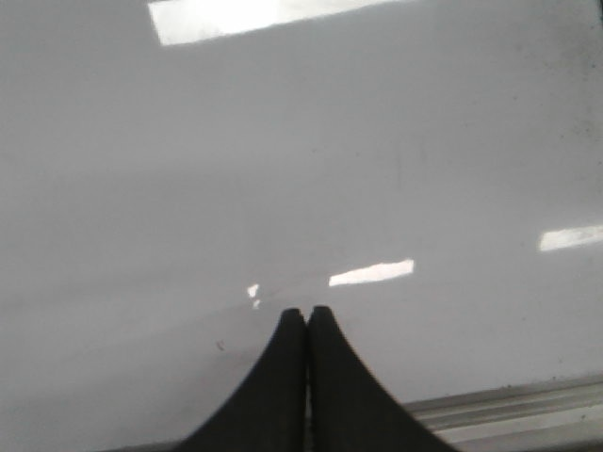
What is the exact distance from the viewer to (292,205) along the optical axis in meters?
0.152

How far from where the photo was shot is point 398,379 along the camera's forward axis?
0.147 meters

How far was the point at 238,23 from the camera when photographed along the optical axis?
15.0cm

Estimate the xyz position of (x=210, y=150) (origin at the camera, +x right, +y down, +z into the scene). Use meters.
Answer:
(-0.031, -0.021, 0.150)

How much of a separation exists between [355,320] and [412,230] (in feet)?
0.116

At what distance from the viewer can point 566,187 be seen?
0.504 ft

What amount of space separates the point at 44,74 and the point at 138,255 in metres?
0.065

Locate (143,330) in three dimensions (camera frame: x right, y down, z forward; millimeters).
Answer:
(-52, 37, 150)

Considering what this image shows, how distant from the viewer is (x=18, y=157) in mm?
148

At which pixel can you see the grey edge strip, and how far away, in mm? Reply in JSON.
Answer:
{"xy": [509, 414], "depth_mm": 143}

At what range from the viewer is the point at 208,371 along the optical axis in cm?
14.9

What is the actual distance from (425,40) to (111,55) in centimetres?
10.1

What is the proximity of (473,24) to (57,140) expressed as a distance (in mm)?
140

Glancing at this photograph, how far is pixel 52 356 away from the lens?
14.9 cm

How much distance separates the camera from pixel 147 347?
150 mm
